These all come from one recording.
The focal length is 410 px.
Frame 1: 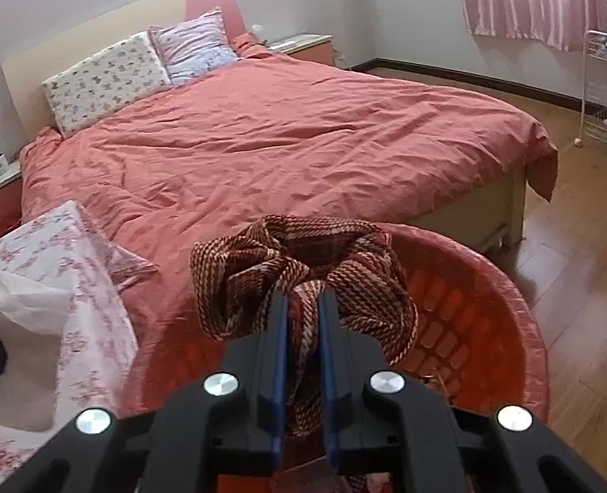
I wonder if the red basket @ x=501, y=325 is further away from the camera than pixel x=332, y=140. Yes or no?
No

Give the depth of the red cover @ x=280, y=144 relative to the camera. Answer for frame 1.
1161 mm

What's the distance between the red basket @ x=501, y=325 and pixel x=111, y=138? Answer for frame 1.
1784 mm

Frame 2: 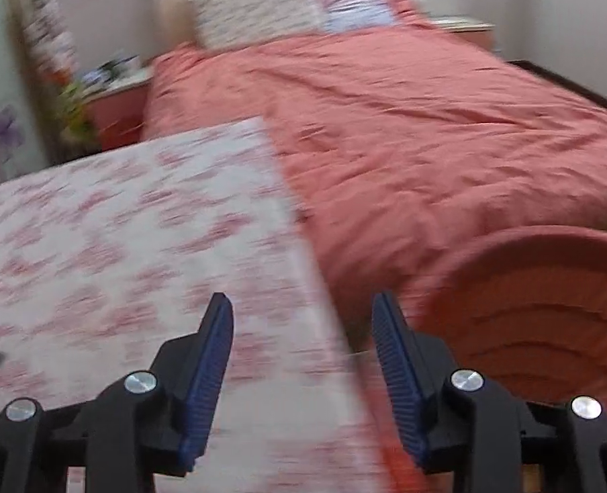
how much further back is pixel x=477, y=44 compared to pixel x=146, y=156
1692 mm

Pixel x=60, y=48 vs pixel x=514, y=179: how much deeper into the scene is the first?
1102 mm

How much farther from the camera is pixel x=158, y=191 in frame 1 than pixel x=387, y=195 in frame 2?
329 mm

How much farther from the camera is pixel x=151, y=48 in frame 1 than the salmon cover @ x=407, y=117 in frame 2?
941 mm

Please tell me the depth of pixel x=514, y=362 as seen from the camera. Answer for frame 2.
365 mm

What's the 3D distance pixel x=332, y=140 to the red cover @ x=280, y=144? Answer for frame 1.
162 mm

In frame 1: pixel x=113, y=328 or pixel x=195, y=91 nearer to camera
Pixel x=113, y=328

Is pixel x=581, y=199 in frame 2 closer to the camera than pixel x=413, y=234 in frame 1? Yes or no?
No

